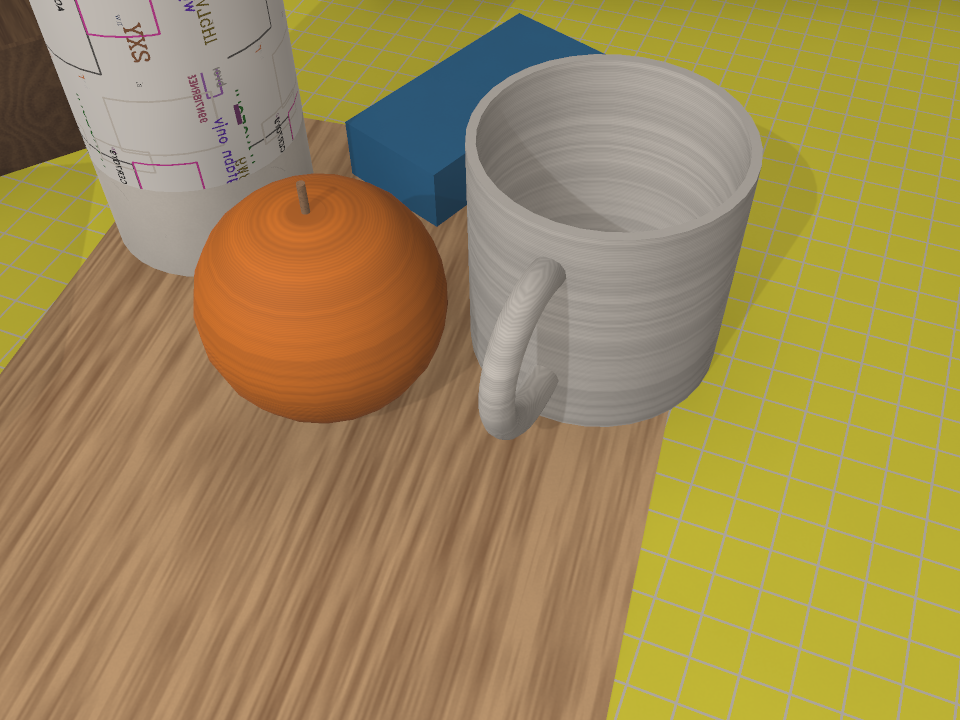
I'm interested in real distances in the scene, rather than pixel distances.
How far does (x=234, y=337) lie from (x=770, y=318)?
0.183 metres

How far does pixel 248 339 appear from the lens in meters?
0.277

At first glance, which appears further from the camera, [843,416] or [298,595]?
[843,416]

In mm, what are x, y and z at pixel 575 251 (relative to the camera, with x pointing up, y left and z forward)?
(28, -25, 264)

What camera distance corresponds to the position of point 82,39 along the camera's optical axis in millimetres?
294

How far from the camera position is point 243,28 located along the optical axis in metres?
0.306

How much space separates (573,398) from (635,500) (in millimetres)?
36

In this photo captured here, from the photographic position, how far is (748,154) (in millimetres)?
286

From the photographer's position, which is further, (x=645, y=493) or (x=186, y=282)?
(x=186, y=282)

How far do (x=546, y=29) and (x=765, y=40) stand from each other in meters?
0.109

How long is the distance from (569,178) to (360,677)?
0.177 meters

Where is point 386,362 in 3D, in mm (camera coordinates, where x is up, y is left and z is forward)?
(-1, 26, 285)

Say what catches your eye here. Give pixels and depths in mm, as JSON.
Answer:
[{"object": "mug", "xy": [605, 287], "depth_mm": 272}]

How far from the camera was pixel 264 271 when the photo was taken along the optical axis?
10.81 inches

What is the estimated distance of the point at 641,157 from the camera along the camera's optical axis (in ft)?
1.099

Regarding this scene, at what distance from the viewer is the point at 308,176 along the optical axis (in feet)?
0.984

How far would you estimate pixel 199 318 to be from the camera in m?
0.292

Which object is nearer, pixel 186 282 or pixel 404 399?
pixel 404 399
